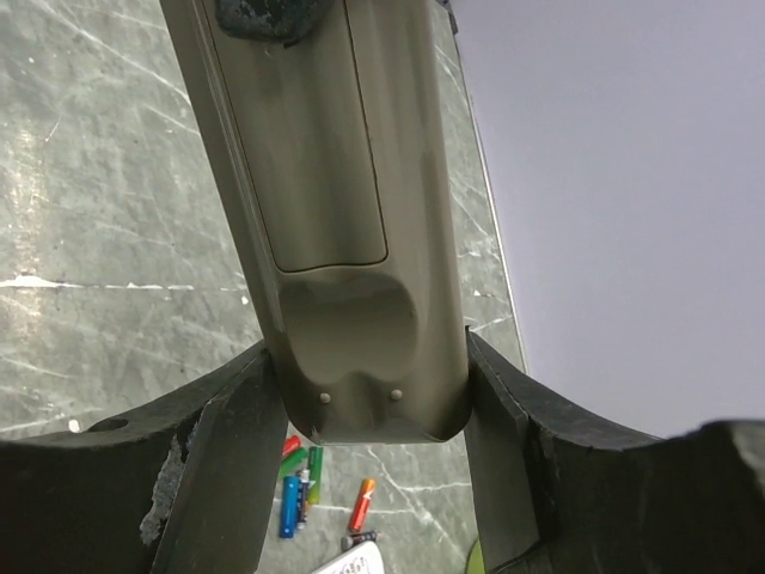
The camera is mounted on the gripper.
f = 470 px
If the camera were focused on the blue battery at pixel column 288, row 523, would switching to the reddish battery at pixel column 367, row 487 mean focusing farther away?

yes

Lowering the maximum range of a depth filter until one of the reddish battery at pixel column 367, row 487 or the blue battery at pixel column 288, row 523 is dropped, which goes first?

the reddish battery

